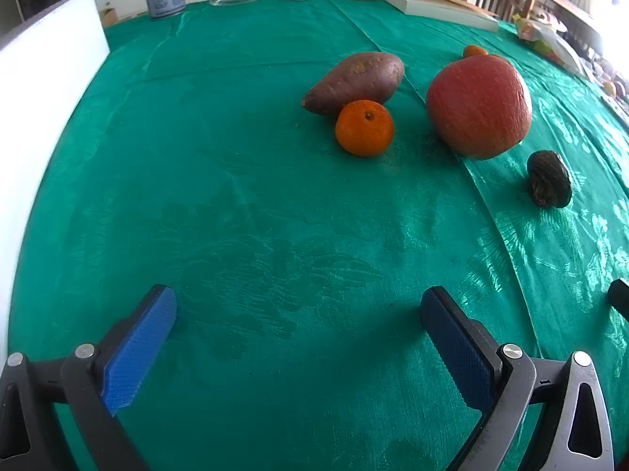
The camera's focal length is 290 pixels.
Between the dark wrinkled fruit @ (538, 167) and the sweet potato, which has the smaller pixel column number, counting from the image's left edge: the dark wrinkled fruit @ (538, 167) or the sweet potato? Answer: The sweet potato.
If the arm reached for the image centre instead of the dark wrinkled fruit @ (538, 167), which way would it be off from the dark wrinkled fruit @ (538, 167), right or left? Answer: Left.
